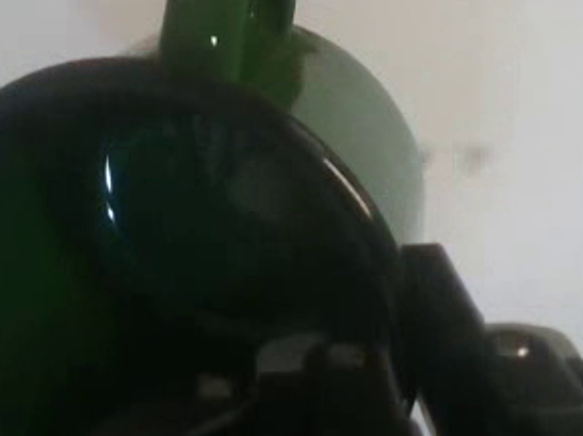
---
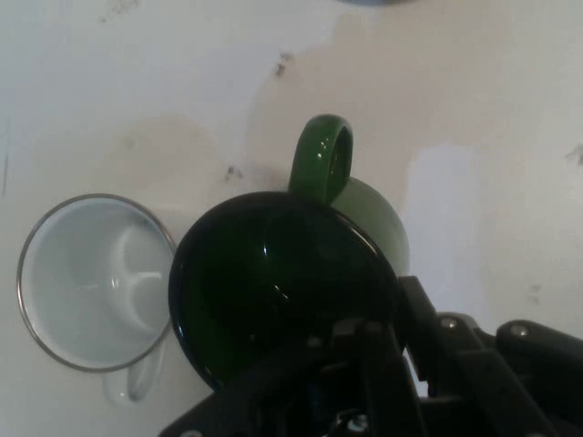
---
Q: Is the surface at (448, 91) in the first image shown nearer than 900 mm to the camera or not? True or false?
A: True.
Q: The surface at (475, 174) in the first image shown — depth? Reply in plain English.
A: Maybe 433 mm.
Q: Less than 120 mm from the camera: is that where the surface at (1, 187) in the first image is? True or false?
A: False.
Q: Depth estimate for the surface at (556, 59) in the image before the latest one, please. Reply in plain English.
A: The camera is 441 mm from the surface at (556, 59) in the image before the latest one.
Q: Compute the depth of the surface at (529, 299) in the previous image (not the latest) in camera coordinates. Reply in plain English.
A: Maybe 432 mm.
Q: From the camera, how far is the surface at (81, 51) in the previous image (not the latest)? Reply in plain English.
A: The surface at (81, 51) in the previous image (not the latest) sits about 415 mm away.
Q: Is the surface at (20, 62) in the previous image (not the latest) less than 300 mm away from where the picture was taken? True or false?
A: False.
